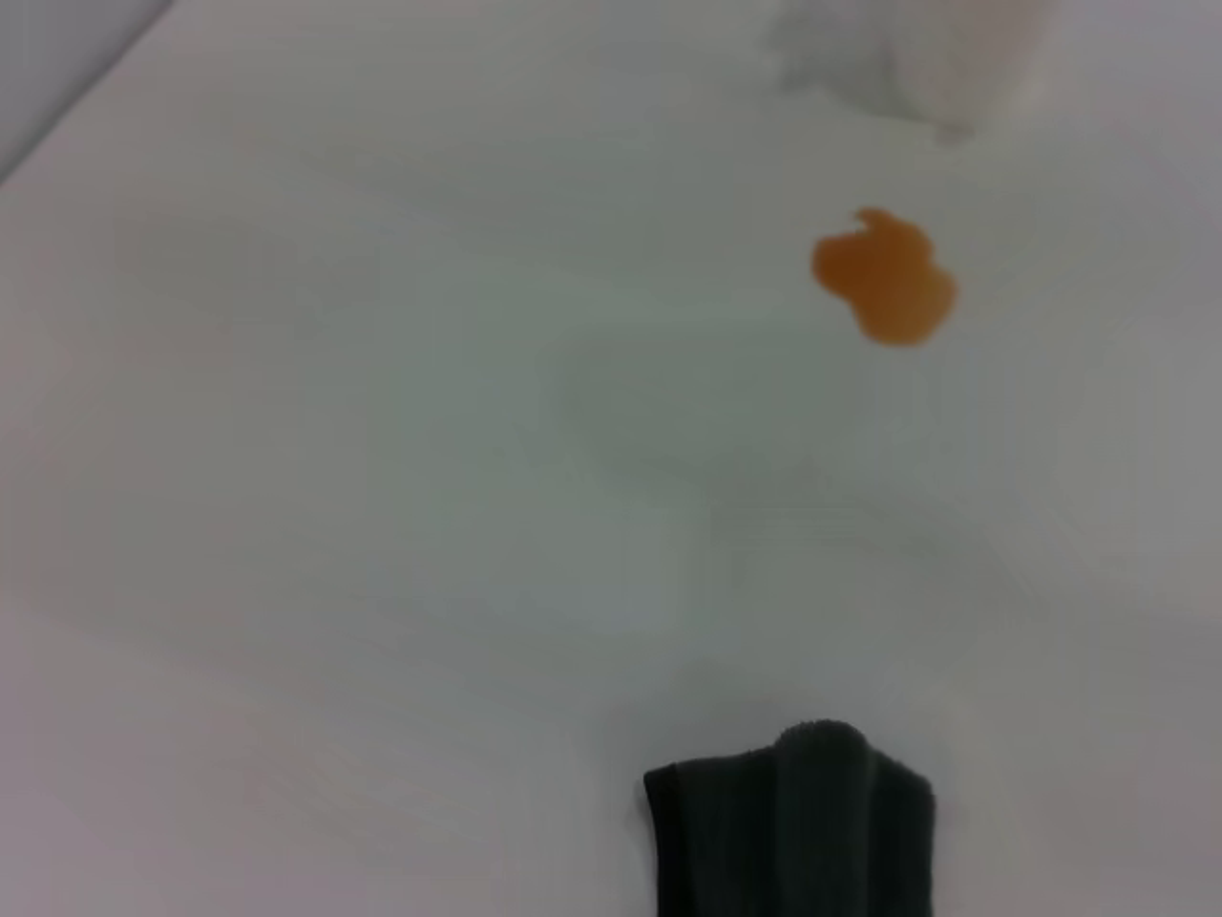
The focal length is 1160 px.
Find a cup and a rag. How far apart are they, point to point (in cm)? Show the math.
Cup: at (917, 48), depth ~ 43.9 cm
Rag: at (793, 831), depth ~ 29.0 cm
Offset across the image ~ 25.7 cm
Depth offset = 43.9 - 29.0 = 14.9 cm
Straight-line distance = sqrt(offset across the image**2 + depth offset**2) = sqrt(25.7**2 + 14.9**2) = 29.7 cm
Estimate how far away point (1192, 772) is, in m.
0.311
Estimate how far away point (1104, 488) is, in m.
0.362
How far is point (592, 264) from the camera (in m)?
0.421
